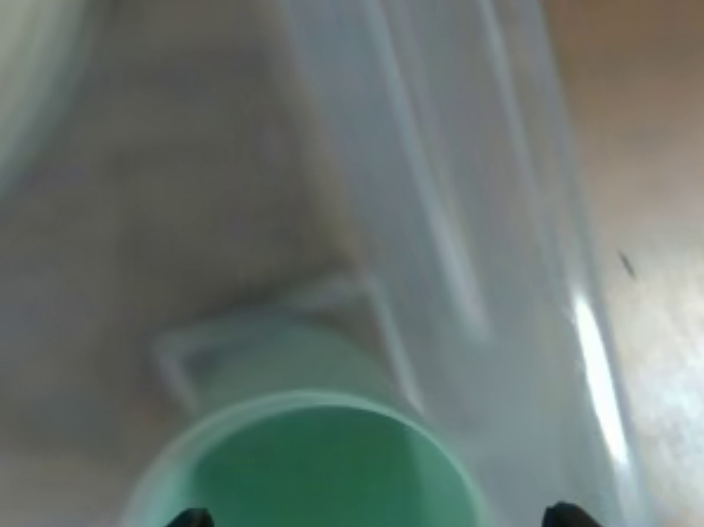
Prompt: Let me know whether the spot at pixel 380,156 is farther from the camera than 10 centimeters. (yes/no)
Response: Yes.

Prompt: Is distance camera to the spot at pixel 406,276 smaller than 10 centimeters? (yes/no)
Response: No.

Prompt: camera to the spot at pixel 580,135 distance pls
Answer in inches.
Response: 9.7 inches, roughly.

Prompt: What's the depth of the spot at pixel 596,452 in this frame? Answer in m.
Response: 0.275 meters.

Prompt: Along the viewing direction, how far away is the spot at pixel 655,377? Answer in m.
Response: The camera is 0.272 meters from the spot at pixel 655,377.

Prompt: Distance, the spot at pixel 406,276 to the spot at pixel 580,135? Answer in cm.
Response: My estimate is 7.3 centimeters.

